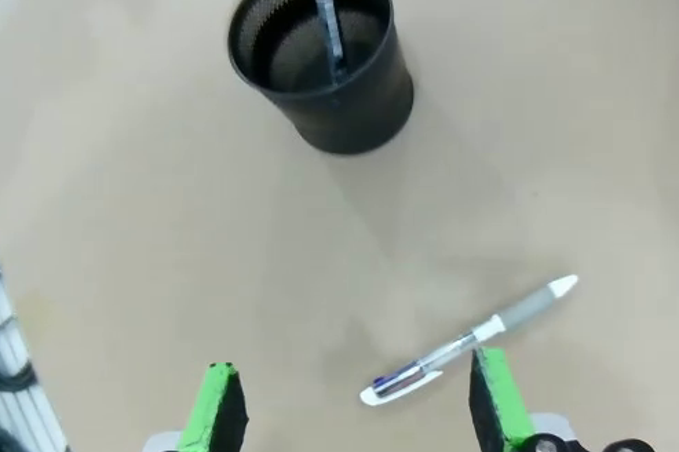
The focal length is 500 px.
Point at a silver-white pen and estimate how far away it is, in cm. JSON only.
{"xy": [423, 370], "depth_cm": 28.2}
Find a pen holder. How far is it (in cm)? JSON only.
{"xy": [353, 115], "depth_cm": 24.7}
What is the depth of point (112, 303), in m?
0.336
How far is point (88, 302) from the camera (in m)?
0.341
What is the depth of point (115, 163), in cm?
34.5
